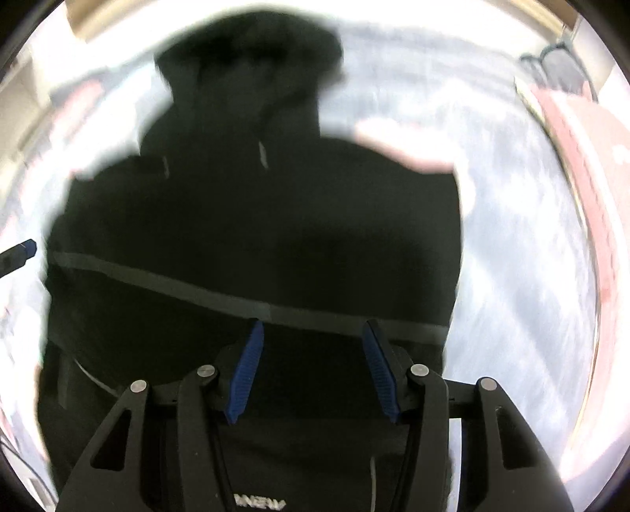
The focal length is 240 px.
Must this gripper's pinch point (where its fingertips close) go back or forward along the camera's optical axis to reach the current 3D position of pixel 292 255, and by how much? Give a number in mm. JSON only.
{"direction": "forward", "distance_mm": 51}

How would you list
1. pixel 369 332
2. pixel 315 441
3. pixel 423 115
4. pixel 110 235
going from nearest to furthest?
pixel 369 332, pixel 315 441, pixel 110 235, pixel 423 115

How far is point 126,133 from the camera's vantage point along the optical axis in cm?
25.6

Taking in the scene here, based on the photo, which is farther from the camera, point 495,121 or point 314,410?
point 495,121

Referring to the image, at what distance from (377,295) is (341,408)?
0.276 ft

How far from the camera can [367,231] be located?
0.183 metres

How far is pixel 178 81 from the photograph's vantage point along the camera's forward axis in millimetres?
223

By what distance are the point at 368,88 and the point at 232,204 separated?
0.793ft

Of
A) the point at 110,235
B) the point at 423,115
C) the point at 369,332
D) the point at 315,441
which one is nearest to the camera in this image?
the point at 369,332

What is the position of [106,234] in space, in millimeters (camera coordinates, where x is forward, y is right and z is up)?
(194, -227, 30)

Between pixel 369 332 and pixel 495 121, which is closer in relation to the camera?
pixel 369 332

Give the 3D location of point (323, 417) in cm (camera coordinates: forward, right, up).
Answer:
(14.5, 0.7, -10.8)

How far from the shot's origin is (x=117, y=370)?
15.1cm

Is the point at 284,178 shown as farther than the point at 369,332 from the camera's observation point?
Yes

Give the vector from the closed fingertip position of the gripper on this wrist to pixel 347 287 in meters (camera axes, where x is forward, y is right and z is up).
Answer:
(0.042, 0.023, 0.018)

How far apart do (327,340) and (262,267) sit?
0.234ft

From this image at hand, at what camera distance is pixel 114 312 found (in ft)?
0.556

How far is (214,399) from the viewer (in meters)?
0.064

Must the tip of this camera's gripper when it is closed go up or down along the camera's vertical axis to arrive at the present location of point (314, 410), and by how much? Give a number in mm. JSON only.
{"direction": "down", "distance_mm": 67}

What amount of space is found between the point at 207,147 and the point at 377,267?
0.195 meters

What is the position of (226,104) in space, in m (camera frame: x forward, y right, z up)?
(0.229, -0.102, 0.185)

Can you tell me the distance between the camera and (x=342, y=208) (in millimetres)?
190

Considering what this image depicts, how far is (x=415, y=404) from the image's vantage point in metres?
0.062

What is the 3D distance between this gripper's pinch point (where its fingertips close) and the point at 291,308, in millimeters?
44

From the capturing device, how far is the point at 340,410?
14.6cm

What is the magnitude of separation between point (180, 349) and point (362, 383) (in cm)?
13.8

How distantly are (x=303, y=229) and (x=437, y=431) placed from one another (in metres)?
0.161
